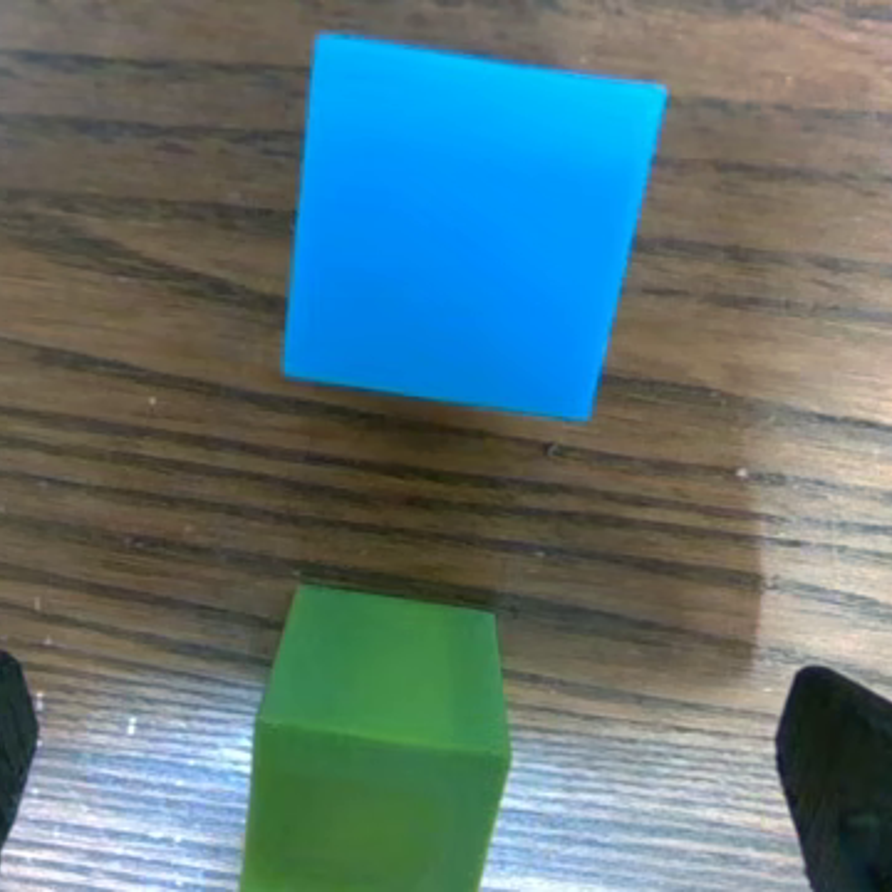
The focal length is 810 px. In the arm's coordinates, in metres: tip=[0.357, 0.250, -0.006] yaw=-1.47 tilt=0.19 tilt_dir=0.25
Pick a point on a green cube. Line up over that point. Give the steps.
Green cube: pixel (382, 729)
Going straight down, the gripper lands at: (403, 703)
Gap right in the image ≈ -0.001 m
Gap up in the image ≈ 0.009 m, after correcting for the viewing angle (in raw pixels, the point is below the landing spot)
Image right, in the arm's axes = (cos(yaw), sin(yaw)) = (cos(-1.47), sin(-1.47)) = (0.101, -0.995)
Image up, in the arm's axes = (-sin(yaw), cos(yaw)) = (0.995, 0.101)
Move = gap right · image right + gap up · image up = -0.001 · (0.101, -0.995) + 0.009 · (0.995, 0.101) = (0.009, 0.002) m
Goal = tip + move = (0.357, 0.250) + (0.009, 0.002) = (0.366, 0.252) m
Length of the move = √(0.009² + 0.002²) = 0.009 m
Already lined up (within 0.02 m)? 0.009 < 0.02, so yes
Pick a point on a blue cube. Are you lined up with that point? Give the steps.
Blue cube: pixel (474, 224)
Going straight down, the gripper lands at: (403, 703)
Gap right in the image ≈ 0.005 m
Gap up in the image ≈ 0.058 m
Image right, in the arm's axes = (cos(yaw), sin(yaw)) = (cos(-1.47), sin(-1.47)) = (0.101, -0.995)
Image up, in the arm's axes = (-sin(yaw), cos(yaw)) = (0.995, 0.101)
Move = gap right · image right + gap up · image up = 0.005 · (0.101, -0.995) + 0.058 · (0.995, 0.101) = (0.058, 0.001) m
Goal = tip + move = (0.357, 0.250) + (0.058, 0.001) = (0.415, 0.251) m
Length of the move = √(0.058² + 0.001²) = 0.058 m
Lined up (within 0.02 m)? 0.058 ≥ 0.02, so no
